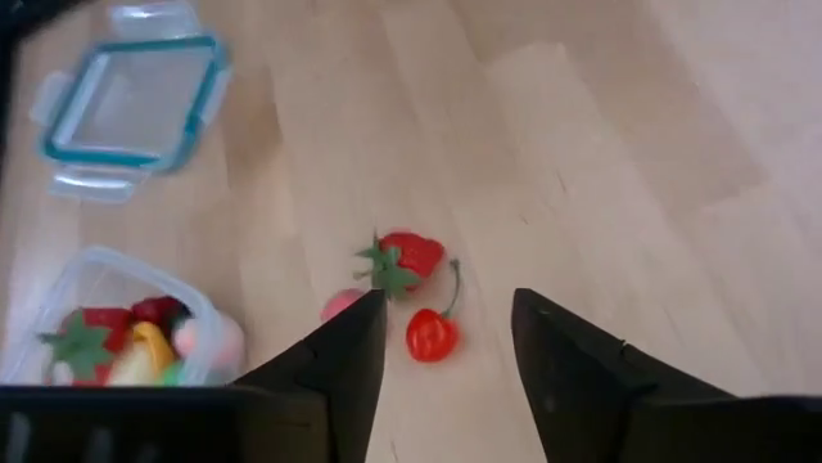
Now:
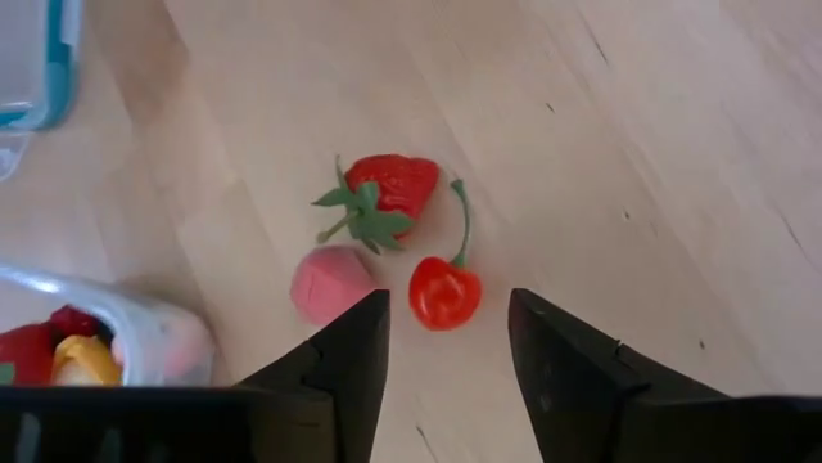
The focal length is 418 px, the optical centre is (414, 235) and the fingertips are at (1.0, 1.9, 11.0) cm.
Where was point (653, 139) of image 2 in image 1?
[590, 250]
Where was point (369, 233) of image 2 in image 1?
[386, 283]
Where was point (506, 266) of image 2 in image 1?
[479, 326]
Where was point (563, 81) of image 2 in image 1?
[536, 204]
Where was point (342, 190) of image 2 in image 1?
[374, 250]
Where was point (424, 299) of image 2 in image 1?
[416, 336]
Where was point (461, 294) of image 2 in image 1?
[443, 337]
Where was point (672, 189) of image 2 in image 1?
[600, 285]
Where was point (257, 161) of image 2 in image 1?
[314, 222]
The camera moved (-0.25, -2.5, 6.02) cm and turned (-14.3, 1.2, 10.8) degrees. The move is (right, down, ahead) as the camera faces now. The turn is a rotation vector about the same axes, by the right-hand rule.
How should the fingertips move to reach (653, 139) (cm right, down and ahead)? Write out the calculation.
Match in image 1: (590, 250)
Lens distortion: small
With the camera's turn undone = (590, 250) rotated by (14.3, -1.2, -10.8) degrees = (575, 111)
Shift in x = 575 - 653 = -78 px
Pixels from centre = 575 - 414 = 161 px
Depth = (focal length * move right - pixels from centre * move ahead) / shift = (418 * (-0.25) - 161 * 6.02) / (-78) = (-104.5 - 969.22) / (-78) = -1073.72 / (-78) = 13.8 cm
Right of the camera = (x - centre x) * depth / focal length = (653 - 414) * 13.8 / 418 = 7.9 cm
Down from the camera = (y - centre y) * depth / focal length = (139 - 235) * 13.8 / 418 = -3.2 cm
Offset = (right, down, depth) - fingertips = (7.9, -3.2, 13.8) - (1.0, 1.9, 11.0) = (6.9, -5.1, 2.8) cm
Is that point where the fingertips would close? no
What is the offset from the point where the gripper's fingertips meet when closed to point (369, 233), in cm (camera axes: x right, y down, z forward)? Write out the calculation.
Match in image 1: (386, 283)
Lens distortion: small
With the camera's turn undone = (386, 283) rotated by (14.3, -1.2, -10.8) degrees = (377, 184)
Shift in y = 184 - 233 = -49 px
Pixels from centre = 184 - 235 = -51 px
Depth = (focal length * move down - pixels from centre * move ahead) / shift = (418 * (-2.5) - (-51) * 6.02) / (-49) = (-1045 - (-307.02)) / (-49) = -737.98 / (-49) = 15.1 cm
Right of the camera = (x - centre x) * depth / focal length = (369 - 414) * 15.1 / 418 = -1.6 cm
Down from the camera = (y - centre y) * depth / focal length = (233 - 235) * 15.1 / 418 = -0.1 cm
Offset = (right, down, depth) - fingertips = (-1.6, -0.1, 15.1) - (1.0, 1.9, 11.0) = (-2.6, -2.0, 4.1) cm
Is that point where the fingertips would close? no
